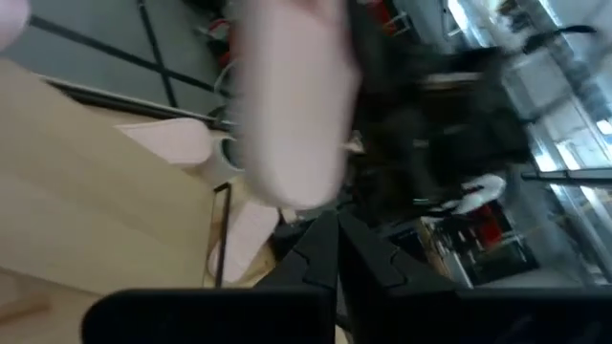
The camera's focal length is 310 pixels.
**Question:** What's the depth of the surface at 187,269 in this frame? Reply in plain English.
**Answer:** Seen from the camera, the surface at 187,269 lies at a depth of 38.8 centimetres.

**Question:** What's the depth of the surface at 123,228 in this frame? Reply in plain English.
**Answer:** Seen from the camera, the surface at 123,228 lies at a depth of 34.1 centimetres.

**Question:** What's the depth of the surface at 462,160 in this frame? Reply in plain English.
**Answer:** Seen from the camera, the surface at 462,160 lies at a depth of 28.1 centimetres.

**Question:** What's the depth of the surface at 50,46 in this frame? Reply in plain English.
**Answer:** Seen from the camera, the surface at 50,46 lies at a depth of 150.5 centimetres.

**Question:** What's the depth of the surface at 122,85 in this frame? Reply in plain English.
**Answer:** Seen from the camera, the surface at 122,85 lies at a depth of 179.5 centimetres.

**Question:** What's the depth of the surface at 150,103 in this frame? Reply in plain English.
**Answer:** Seen from the camera, the surface at 150,103 lies at a depth of 64.8 centimetres.

